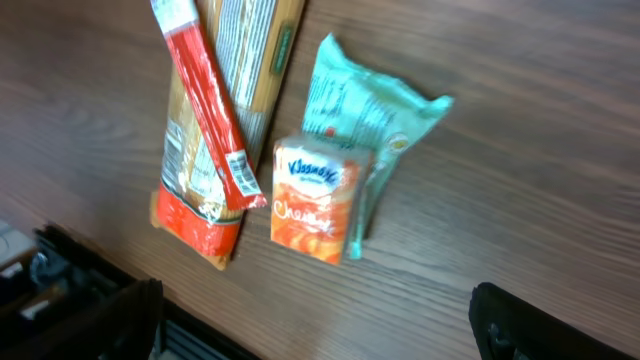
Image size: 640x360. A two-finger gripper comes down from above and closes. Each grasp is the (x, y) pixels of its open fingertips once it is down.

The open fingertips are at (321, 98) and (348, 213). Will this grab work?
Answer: No

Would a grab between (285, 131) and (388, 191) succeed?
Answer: Yes

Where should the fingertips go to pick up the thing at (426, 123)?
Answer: [[281, 133], [389, 195]]

